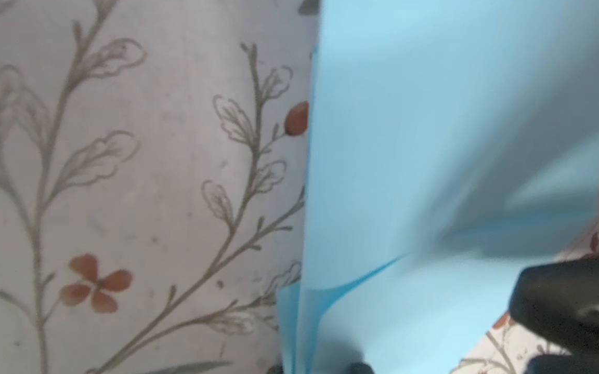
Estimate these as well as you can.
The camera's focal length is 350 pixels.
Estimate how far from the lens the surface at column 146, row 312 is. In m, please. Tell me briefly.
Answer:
Estimated at 0.086 meters.
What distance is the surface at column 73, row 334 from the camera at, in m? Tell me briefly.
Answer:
Somewhere near 0.085 meters.
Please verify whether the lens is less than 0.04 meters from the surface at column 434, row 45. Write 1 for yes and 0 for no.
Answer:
0
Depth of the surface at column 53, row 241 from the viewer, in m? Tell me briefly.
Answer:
About 0.079 meters from the camera.
